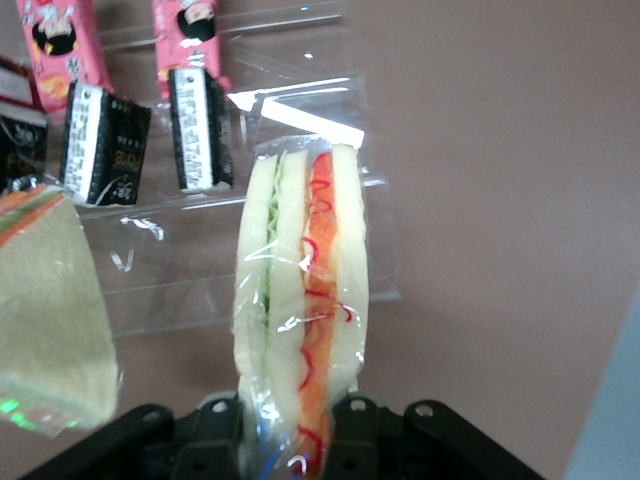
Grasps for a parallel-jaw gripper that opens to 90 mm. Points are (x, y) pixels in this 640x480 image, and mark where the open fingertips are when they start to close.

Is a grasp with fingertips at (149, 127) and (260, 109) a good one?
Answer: Yes

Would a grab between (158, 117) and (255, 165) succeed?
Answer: Yes

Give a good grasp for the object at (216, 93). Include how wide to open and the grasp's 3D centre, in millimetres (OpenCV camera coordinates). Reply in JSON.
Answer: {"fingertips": [[170, 142], [243, 135]], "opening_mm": 50, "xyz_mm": [-80, -70, 263]}

